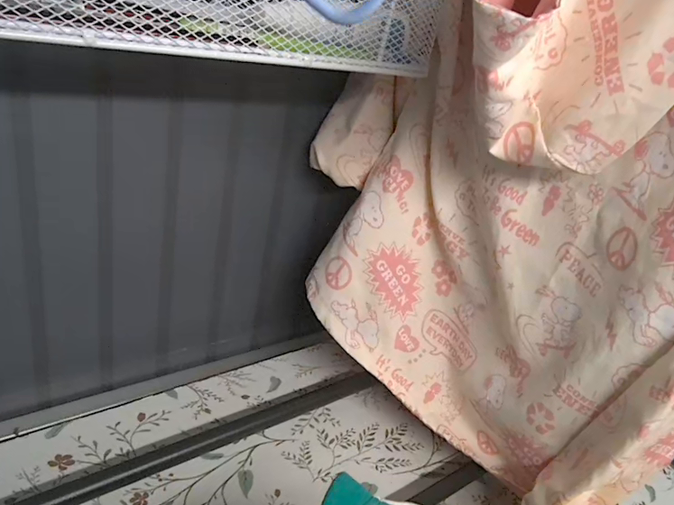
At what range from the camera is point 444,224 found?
0.601 meters

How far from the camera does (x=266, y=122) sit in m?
0.619

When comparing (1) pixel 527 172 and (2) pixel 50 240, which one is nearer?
(1) pixel 527 172

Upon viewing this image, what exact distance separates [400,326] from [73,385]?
1.083 ft

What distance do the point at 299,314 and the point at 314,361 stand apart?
0.070 metres

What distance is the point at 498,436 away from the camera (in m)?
0.571

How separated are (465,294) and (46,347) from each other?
1.309 ft

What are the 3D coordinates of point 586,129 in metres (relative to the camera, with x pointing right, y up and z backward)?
(0.176, 0.080, -0.419)

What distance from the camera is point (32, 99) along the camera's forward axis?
49.7 cm

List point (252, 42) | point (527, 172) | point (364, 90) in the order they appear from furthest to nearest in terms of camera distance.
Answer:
point (364, 90) > point (527, 172) > point (252, 42)

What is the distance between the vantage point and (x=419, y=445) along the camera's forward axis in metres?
0.655

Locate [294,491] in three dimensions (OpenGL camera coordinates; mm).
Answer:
(-40, -218, -574)

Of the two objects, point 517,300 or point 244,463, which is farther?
point 244,463

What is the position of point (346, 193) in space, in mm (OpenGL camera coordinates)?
(17, 60, -730)

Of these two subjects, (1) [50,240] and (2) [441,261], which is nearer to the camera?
(1) [50,240]

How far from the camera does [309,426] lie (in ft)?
2.123

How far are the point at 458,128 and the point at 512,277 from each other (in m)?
0.136

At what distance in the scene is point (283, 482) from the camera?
580mm

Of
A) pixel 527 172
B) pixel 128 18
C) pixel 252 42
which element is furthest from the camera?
pixel 527 172

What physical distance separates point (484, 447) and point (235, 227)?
0.334 metres

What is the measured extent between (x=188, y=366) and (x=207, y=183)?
216mm

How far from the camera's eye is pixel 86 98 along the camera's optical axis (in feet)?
1.696

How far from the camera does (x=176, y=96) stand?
1.829 feet
